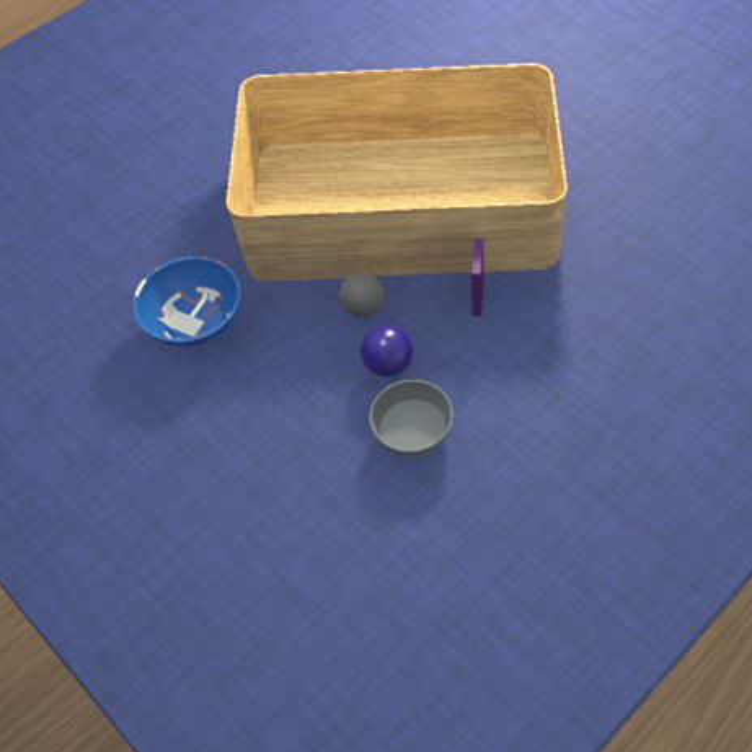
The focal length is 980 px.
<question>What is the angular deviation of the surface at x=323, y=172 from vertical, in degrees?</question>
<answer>90 degrees</answer>
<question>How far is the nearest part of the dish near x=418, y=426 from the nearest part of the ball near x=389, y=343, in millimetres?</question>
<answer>14 mm</answer>
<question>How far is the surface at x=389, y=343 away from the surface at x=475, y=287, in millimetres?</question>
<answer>83 mm</answer>
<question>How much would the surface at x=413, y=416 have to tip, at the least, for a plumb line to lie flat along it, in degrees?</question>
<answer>90 degrees</answer>
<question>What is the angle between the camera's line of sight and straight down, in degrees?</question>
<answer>33 degrees</answer>
